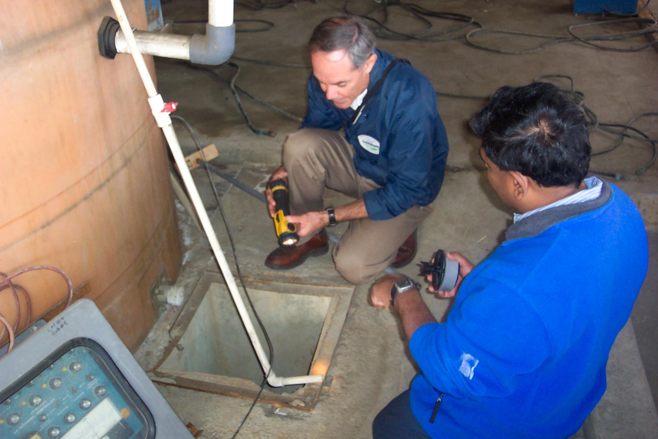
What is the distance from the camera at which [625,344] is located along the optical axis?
5.82 ft

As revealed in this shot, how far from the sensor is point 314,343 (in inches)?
89.7

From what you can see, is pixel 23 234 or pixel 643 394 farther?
pixel 643 394

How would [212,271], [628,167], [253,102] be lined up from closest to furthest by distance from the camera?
[212,271] → [628,167] → [253,102]

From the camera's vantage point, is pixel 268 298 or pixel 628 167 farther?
pixel 628 167

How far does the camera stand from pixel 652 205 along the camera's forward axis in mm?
2469

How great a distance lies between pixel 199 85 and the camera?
3.74m

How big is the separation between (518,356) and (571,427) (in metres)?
0.43

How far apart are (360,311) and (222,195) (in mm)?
1077

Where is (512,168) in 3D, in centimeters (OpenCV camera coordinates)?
(37, -10, 103)

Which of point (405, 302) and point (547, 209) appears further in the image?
point (405, 302)

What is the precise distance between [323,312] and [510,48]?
3152 millimetres

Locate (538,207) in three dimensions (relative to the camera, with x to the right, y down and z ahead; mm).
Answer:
(441, -26, 1068)

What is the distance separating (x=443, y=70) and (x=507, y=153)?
308cm

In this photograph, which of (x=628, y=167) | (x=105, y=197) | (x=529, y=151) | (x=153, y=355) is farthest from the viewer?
(x=628, y=167)

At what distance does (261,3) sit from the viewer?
17.8ft

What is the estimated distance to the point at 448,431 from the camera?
1.24 metres

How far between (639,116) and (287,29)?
3.04 metres

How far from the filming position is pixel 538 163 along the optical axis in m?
0.98

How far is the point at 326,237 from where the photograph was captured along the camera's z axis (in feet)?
7.60

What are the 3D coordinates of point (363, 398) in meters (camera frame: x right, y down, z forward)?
(0.11, 0.59, 1.67)

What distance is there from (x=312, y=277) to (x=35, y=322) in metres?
1.15

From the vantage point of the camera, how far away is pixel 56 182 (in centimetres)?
123
